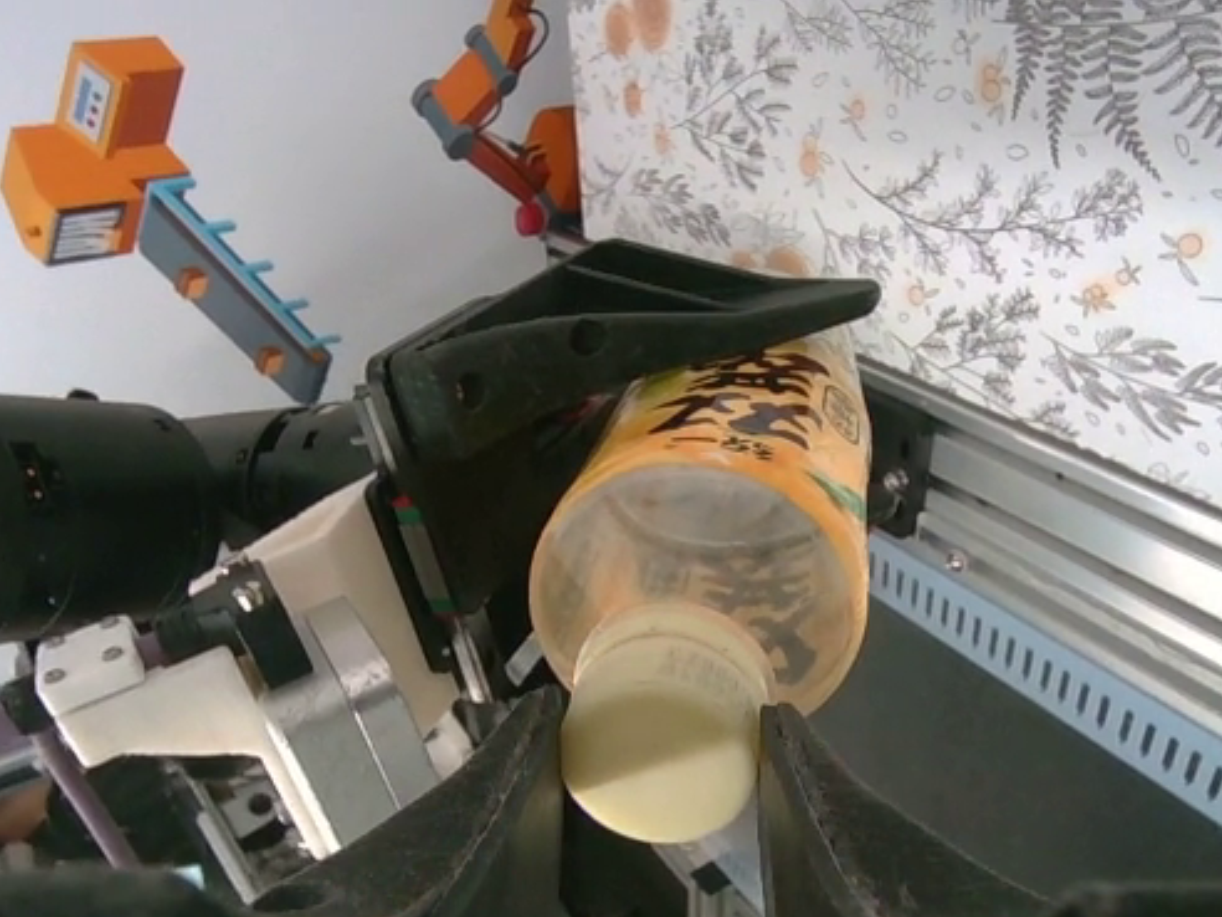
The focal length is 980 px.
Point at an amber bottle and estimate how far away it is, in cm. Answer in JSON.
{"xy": [733, 518], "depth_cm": 16.8}
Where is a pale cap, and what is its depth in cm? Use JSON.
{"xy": [651, 734], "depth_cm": 14.0}
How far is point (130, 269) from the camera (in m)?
0.620
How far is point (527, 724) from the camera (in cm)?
12.5
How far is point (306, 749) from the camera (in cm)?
17.0
